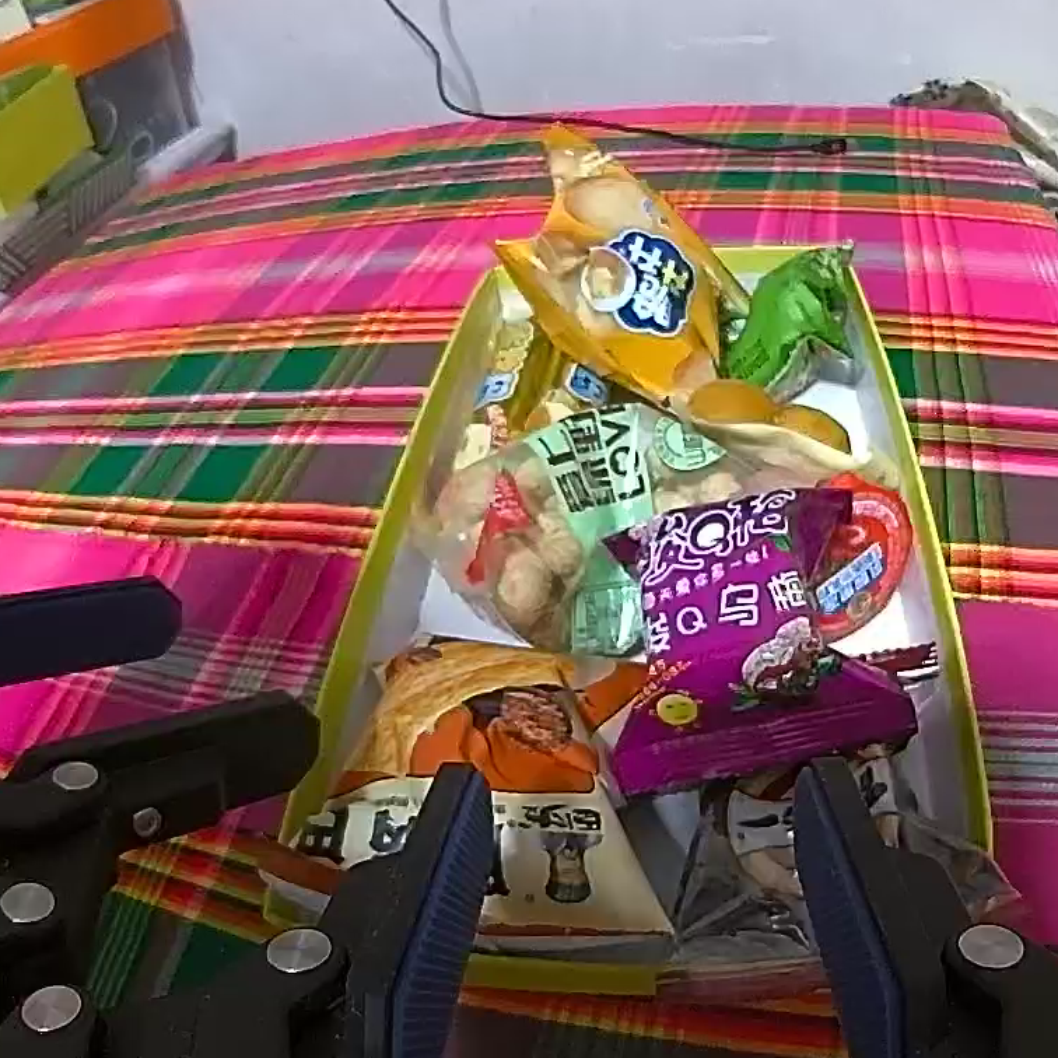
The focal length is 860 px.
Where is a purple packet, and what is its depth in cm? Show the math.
Pixel: (746, 690)
Edge pixels: (715, 503), (769, 769)
Size in the image = √((769 − 715)² + (769 − 503)²) = 271 px
Real size ≈ 5.9 cm
Depth = focal length × real size / size in the image = 860 × 5.9 / 271 = 18.7 cm
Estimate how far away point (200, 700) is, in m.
0.249
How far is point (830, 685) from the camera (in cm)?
16.7
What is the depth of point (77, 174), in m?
0.671
